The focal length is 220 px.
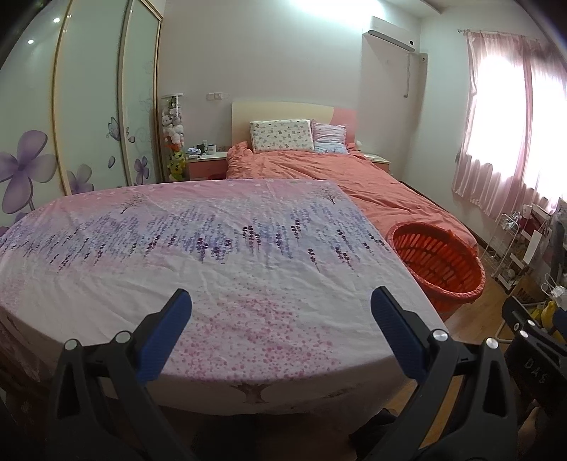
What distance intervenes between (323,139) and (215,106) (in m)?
1.26

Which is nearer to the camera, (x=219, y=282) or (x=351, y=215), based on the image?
(x=219, y=282)

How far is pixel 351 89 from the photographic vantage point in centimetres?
218.0

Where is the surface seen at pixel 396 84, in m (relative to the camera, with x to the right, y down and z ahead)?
(1.576, -2.042, 2.186)

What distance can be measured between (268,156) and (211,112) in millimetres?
893

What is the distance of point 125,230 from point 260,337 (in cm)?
37.3

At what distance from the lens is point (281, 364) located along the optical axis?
196 mm

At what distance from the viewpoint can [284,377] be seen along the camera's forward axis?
185 mm

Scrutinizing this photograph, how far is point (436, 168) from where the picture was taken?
7.604 feet

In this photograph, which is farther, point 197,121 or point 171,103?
point 197,121

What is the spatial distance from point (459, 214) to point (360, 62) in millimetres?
2255

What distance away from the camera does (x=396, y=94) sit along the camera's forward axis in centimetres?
227.0

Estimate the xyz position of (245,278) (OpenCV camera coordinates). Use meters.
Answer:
(-0.053, 0.066, 0.305)

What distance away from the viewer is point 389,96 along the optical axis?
2281mm

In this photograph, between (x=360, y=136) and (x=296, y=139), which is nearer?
(x=296, y=139)

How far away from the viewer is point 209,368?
0.18 meters

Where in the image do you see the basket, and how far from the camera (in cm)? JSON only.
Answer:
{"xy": [438, 261], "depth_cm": 49.5}

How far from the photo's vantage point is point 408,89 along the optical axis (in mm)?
2235

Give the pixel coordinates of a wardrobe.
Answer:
(89,106)
